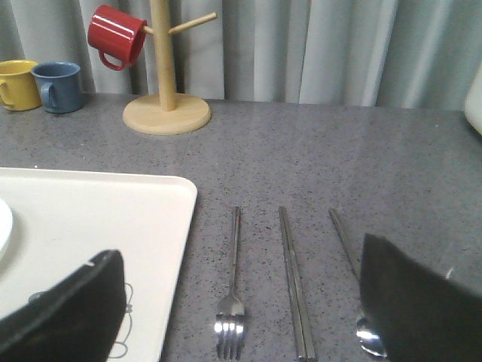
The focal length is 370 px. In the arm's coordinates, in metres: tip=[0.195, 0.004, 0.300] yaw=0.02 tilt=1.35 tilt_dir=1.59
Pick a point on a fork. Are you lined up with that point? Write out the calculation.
Fork: at (230, 311)
Going straight down, the gripper lands: below the image
Offset right in the image ≈ -0.014 m
Offset up in the image ≈ 0.129 m
Image right, in the arm's axes = (cos(yaw), sin(yaw)) = (cos(0.02), sin(0.02)) = (1.000, 0.020)
Image up, in the arm's axes = (-sin(yaw), cos(yaw)) = (-0.020, 1.000)
Move = offset right × image right + offset up × image up = -0.014 × (1.000, 0.020) + 0.129 × (-0.020, 1.000) = (-0.017, 0.129) m
Goal = tip + move = (0.195, 0.004) + (-0.017, 0.129) = (0.178, 0.133) m
Length of the move = √((-0.017)² + 0.129²) = 0.130 m
Lined up (within 0.02 m)? 0.130 ≥ 0.02, so no
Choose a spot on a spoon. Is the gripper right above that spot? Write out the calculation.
Spoon: at (370, 341)
Going straight down, the gripper lands: below the image
Offset right in the image ≈ 0.102 m
Offset up in the image ≈ 0.103 m
Image right, in the arm's axes = (cos(yaw), sin(yaw)) = (cos(0.02), sin(0.02)) = (1.000, 0.020)
Image up, in the arm's axes = (-sin(yaw), cos(yaw)) = (-0.020, 1.000)
Move = offset right × image right + offset up × image up = 0.102 × (1.000, 0.020) + 0.103 × (-0.020, 1.000) = (0.100, 0.105) m
Goal = tip + move = (0.195, 0.004) + (0.100, 0.105) = (0.295, 0.109) m
Length of the move = √(0.100² + 0.105²) = 0.145 m
Lined up (within 0.02 m)? 0.145 ≥ 0.02, so no
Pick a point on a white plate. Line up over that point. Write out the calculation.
White plate: at (72, 215)
Going straight down, the gripper lands: below the image
Offset right in the image ≈ -0.195 m
Offset up in the image ≈ 0.250 m
Image right, in the arm's axes = (cos(yaw), sin(yaw)) = (cos(0.02), sin(0.02)) = (1.000, 0.020)
Image up, in the arm's axes = (-sin(yaw), cos(yaw)) = (-0.020, 1.000)
Move = offset right × image right + offset up × image up = -0.195 × (1.000, 0.020) + 0.250 × (-0.020, 1.000) = (-0.200, 0.246) m
Goal = tip + move = (0.195, 0.004) + (-0.200, 0.246) = (-0.005, 0.250) m
Length of the move = √((-0.200)² + 0.246²) = 0.317 m
Already lined up (within 0.02 m)? 0.317 ≥ 0.02, so no
